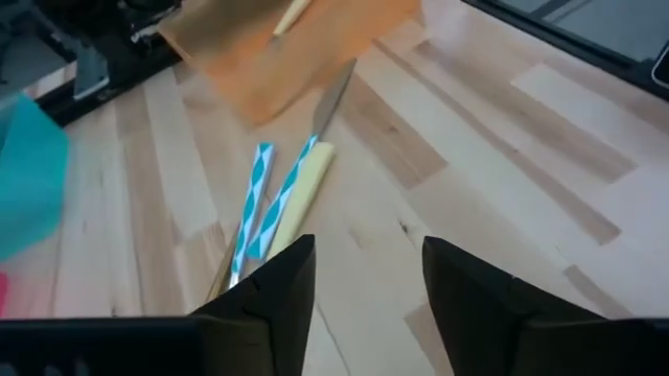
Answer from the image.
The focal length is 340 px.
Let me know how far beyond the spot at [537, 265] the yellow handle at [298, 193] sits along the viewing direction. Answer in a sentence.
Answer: Behind the spot at [537, 265], at a greater camera distance, sits the yellow handle at [298, 193], by 66 millimetres.
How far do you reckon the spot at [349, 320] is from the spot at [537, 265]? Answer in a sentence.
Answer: The distance from the spot at [349, 320] to the spot at [537, 265] is 114 millimetres.
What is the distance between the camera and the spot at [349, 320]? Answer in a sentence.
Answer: The camera is separated from the spot at [349, 320] by 204 millimetres.
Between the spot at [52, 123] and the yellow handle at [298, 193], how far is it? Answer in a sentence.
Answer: Between the yellow handle at [298, 193] and the spot at [52, 123], the distance is 350 millimetres.
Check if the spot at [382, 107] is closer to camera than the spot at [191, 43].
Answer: Yes.
